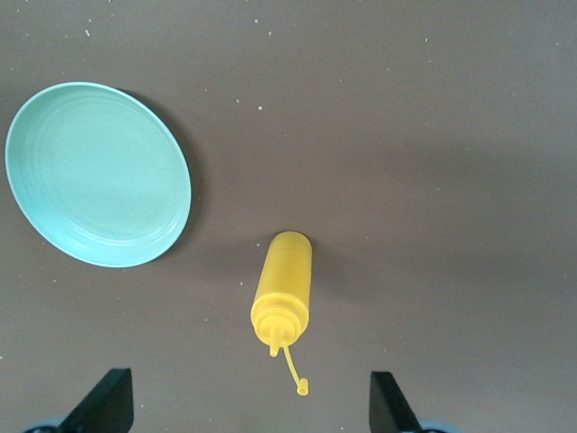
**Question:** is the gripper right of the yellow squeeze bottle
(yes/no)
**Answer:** no

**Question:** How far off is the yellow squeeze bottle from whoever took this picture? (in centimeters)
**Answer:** 33.8

